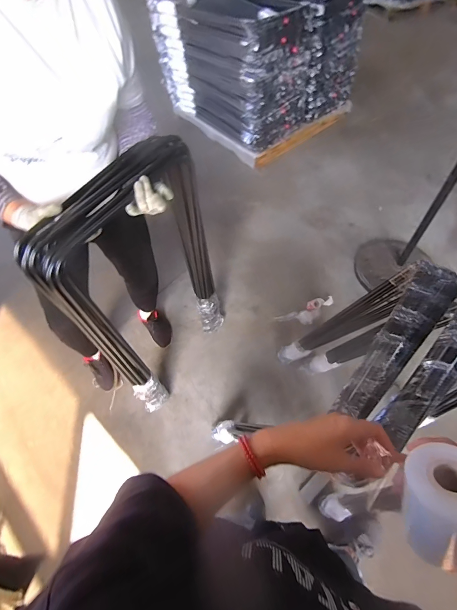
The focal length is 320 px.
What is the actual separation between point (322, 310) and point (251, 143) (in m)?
1.245

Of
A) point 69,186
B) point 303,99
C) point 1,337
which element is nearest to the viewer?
point 69,186

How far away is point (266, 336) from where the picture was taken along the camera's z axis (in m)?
1.568

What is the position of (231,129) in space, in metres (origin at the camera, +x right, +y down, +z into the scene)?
(0.021, -1.198, 2.166)

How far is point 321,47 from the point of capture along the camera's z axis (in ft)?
6.409

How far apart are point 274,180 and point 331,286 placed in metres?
0.884

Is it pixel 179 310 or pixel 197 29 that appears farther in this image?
pixel 197 29

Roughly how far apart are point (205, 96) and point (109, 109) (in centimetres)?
184.2

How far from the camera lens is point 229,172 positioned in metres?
2.088

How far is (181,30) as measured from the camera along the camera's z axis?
194.4 cm

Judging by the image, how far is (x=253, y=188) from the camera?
2.134 m

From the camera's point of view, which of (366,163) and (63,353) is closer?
(63,353)

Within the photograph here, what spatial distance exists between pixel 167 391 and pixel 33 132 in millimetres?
1045

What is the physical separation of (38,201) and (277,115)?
5.915 feet

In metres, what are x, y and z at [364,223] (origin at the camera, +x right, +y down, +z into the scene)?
(0.828, -0.494, 1.923)

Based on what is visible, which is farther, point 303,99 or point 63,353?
point 303,99

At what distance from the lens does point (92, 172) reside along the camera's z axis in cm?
73.2

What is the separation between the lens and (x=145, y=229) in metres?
1.099

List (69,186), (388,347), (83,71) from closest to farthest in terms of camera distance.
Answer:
(388,347), (83,71), (69,186)

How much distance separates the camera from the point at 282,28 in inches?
66.18

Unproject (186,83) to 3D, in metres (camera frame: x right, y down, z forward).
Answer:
(-0.296, -1.561, 2.235)

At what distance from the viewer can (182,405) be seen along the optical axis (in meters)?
1.382

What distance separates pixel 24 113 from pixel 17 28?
4.92 inches
